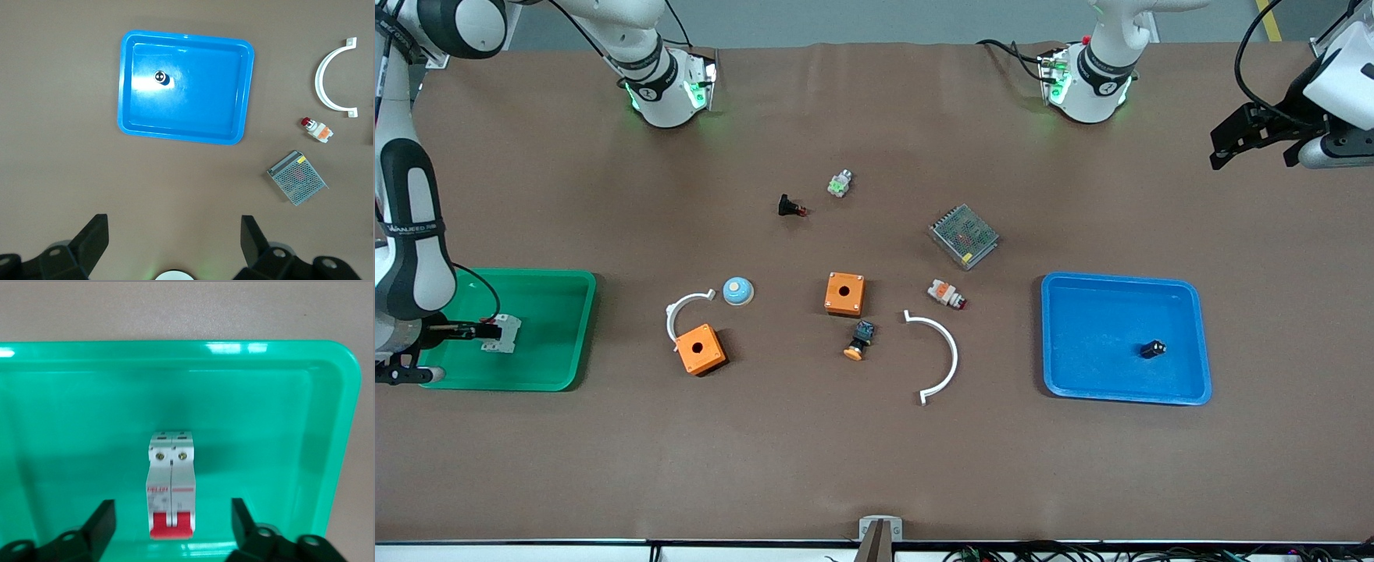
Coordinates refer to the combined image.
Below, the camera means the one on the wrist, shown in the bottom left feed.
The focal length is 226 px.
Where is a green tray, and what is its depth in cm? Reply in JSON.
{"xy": [175, 349], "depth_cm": 16.7}
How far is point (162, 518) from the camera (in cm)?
16.7
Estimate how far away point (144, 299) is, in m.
0.18
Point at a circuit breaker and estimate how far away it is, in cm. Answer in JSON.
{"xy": [170, 486], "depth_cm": 16.1}
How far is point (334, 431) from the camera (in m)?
0.19
